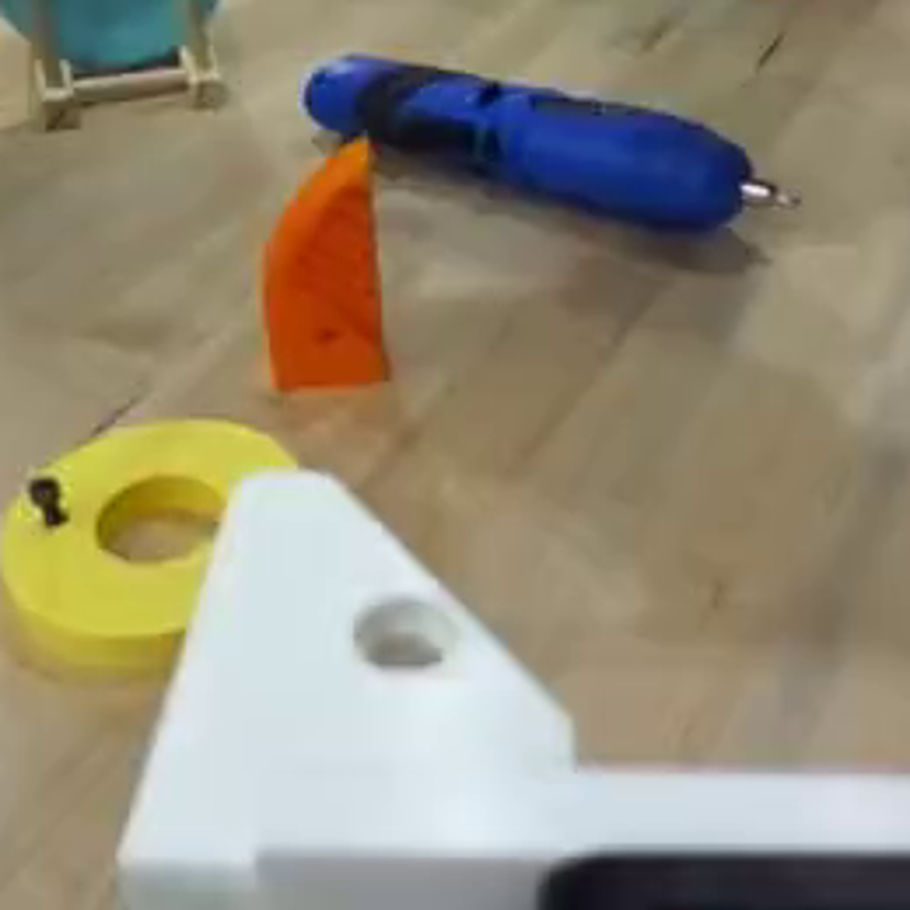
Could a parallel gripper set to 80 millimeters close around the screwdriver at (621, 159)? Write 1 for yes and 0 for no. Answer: 1
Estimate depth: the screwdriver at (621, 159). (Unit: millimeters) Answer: Roughly 514 millimeters.
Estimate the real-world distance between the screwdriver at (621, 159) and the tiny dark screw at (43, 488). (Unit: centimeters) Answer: Roughly 25.4 centimeters.
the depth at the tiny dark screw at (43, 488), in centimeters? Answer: Roughly 36.4 centimeters.
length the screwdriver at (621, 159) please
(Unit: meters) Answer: Roughly 0.221 meters.
